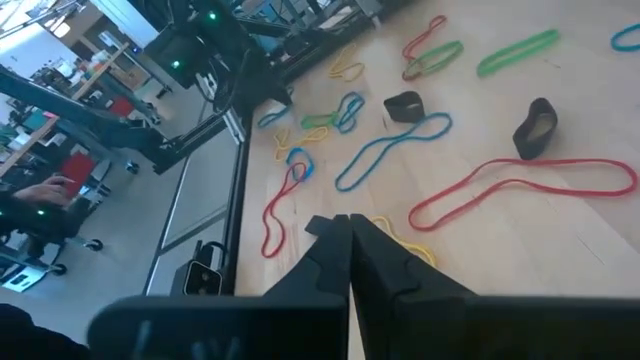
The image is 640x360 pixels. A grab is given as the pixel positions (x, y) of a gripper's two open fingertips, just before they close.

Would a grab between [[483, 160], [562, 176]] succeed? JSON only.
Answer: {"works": false, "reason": "misses"}

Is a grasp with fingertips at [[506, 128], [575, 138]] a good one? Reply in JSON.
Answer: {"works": true}

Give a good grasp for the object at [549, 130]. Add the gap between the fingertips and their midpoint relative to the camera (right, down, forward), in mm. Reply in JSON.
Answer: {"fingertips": [[510, 130], [568, 136]], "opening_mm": 43, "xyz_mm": [180, -36, 263]}

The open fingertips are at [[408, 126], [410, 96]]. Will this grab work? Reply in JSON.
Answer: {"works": true}

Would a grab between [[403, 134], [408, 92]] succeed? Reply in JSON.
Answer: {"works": true}

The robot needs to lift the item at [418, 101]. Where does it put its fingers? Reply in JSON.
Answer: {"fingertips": [[381, 115], [433, 108]]}

